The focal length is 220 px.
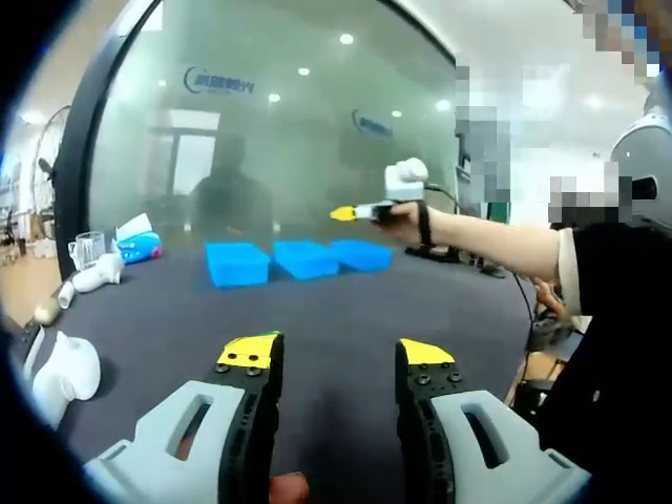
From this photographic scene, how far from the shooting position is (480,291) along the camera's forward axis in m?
0.493

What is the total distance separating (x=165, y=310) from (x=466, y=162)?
4.063 ft

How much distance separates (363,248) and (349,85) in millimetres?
648

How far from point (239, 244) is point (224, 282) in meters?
0.168

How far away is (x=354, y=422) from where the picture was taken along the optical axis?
0.463 feet

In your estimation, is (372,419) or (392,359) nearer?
(372,419)

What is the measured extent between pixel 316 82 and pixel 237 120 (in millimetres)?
325

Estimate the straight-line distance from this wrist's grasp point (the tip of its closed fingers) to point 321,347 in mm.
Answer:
147

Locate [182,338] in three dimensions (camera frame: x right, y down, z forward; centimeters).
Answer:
(-19.6, 11.4, 20.1)

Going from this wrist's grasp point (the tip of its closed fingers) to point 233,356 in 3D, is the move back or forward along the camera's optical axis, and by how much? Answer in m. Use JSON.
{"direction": "back", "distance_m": 0.049}

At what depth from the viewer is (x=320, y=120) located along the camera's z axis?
0.703 metres

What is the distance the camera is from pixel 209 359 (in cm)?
18.4

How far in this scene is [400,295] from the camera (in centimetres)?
44.2

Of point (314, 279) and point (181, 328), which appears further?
point (314, 279)

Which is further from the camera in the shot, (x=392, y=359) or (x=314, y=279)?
(x=314, y=279)

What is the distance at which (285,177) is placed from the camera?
2.239 ft

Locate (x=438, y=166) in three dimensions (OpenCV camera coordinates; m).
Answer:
(0.564, -0.464, 1.182)

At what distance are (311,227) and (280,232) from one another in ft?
0.380

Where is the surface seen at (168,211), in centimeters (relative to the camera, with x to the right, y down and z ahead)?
(-49.5, -9.4, 48.4)

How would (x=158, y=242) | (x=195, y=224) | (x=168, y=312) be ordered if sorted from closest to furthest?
1. (x=168, y=312)
2. (x=158, y=242)
3. (x=195, y=224)

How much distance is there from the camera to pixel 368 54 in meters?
0.731

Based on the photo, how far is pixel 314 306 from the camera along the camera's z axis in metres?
0.359

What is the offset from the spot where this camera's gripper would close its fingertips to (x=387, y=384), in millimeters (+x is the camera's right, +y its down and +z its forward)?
(48, 92, 66)

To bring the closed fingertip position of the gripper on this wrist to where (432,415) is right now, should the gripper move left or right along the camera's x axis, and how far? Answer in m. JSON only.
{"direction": "right", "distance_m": 0.030}

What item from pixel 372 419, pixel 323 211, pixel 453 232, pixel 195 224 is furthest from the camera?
pixel 323 211

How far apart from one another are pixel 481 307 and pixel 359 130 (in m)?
0.752

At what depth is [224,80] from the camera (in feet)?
1.541
